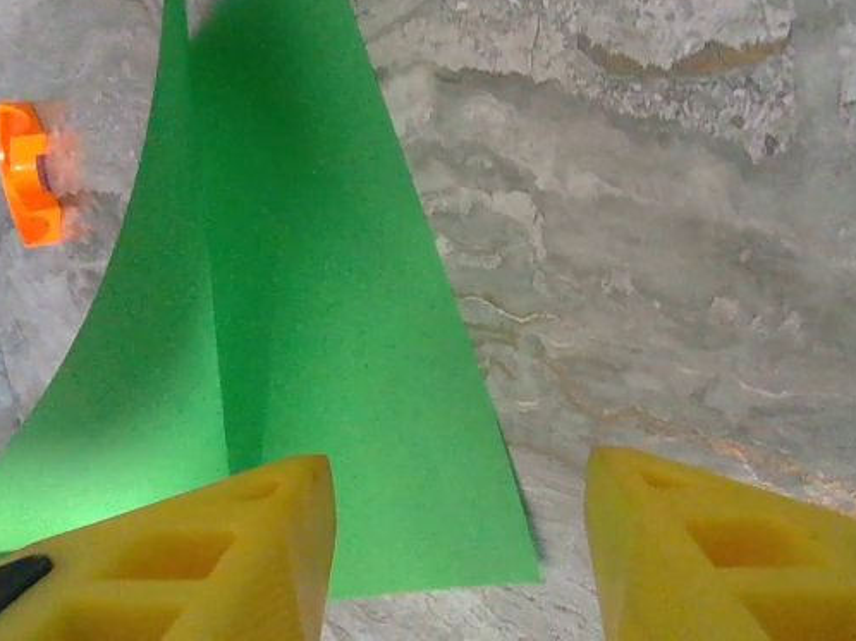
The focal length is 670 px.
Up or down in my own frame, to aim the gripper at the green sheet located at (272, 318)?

Down.

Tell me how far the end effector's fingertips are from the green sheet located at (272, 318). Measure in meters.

0.138 meters.

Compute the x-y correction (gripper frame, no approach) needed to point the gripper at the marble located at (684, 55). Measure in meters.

0.040 meters right / 0.049 meters up.

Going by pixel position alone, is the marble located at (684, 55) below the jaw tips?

No.

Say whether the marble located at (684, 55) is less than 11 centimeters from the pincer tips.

Yes.

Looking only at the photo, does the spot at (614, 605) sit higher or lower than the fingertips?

Lower.

